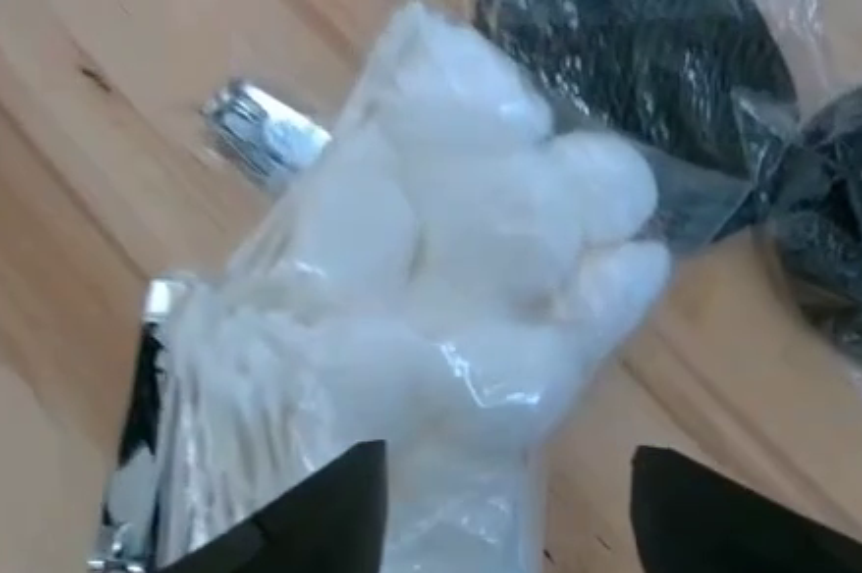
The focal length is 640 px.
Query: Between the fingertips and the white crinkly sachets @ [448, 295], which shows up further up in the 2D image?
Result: the white crinkly sachets @ [448, 295]
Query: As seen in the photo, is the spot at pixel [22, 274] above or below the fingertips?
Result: above
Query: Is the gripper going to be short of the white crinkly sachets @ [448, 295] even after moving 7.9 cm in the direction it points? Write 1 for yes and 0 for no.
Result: 0
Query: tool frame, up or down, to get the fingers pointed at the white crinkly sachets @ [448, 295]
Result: up
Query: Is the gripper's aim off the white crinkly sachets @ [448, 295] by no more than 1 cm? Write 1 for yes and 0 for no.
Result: 0
